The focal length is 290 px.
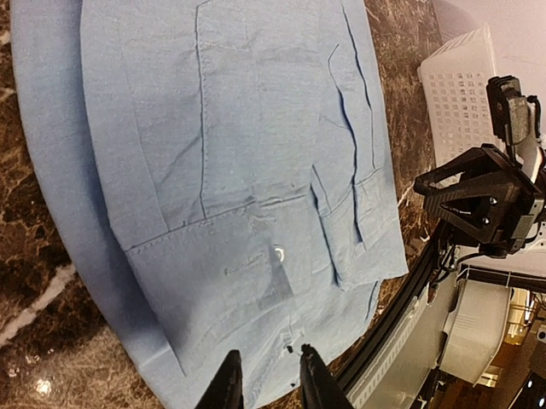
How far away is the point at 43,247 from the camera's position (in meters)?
0.09

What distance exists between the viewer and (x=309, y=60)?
160mm

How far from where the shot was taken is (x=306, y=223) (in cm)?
17.2

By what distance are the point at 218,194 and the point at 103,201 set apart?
5.1cm

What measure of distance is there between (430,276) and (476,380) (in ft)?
1.90

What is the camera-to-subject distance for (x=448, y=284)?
577mm

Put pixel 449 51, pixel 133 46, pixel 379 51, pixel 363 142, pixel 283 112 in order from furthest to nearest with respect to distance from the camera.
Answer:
pixel 449 51 > pixel 379 51 > pixel 363 142 > pixel 283 112 > pixel 133 46

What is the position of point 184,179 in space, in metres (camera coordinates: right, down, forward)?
(-0.033, -0.011, 0.117)

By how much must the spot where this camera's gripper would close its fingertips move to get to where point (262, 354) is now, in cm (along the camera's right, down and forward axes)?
(-0.4, 3.5, 6.7)

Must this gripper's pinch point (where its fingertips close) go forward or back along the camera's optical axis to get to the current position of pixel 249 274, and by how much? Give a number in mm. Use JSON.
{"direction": "forward", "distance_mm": 45}

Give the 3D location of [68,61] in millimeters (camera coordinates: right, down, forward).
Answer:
(-71, -52, 80)

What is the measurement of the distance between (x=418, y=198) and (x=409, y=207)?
1.52 inches

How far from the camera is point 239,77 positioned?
0.13 meters

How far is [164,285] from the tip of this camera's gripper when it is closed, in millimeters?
50

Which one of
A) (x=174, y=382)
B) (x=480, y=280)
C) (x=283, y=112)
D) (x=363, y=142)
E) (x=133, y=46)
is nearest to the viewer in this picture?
(x=133, y=46)

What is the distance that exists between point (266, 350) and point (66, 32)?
18.8 centimetres

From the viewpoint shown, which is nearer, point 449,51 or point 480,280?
point 449,51

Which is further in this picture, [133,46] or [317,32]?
[317,32]

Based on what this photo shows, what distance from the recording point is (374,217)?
0.23m

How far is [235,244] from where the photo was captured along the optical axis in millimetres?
133

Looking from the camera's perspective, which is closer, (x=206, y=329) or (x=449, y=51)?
(x=206, y=329)

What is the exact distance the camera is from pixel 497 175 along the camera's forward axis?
0.19m

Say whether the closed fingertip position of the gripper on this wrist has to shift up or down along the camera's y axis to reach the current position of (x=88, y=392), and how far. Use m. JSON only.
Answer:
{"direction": "down", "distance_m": 0.031}

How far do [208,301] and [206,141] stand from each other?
69 mm

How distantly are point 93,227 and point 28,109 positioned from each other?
1.97 inches

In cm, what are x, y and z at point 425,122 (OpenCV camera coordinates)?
(22.2, -11.6, 35.5)

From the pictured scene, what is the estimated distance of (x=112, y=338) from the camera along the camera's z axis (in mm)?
107
